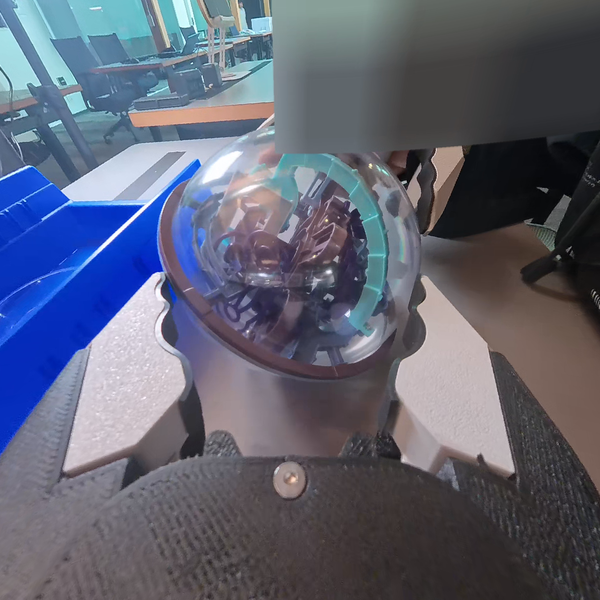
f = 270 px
Prompt: Is distance camera to the spot at pixel (328, 296) smaller than 2.1 inches? Format: JSON
Response: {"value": false}

Prompt: Is distance camera to the spot at pixel (342, 586) smaller than 3 inches? Format: JSON
Response: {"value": true}

Prompt: Is distance camera to the spot at pixel (235, 317) smaller than 2 inches? Format: JSON
Response: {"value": false}

Prompt: Is distance camera to the spot at pixel (37, 278) smaller than 20 inches? Format: JSON
Response: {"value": true}

Prompt: Is distance camera to the spot at pixel (115, 35) smaller than 230 inches? Format: JSON
Response: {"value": true}

Prompt: Is distance camera to the spot at pixel (3, 166) smaller than 21 inches? Format: JSON
Response: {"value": true}

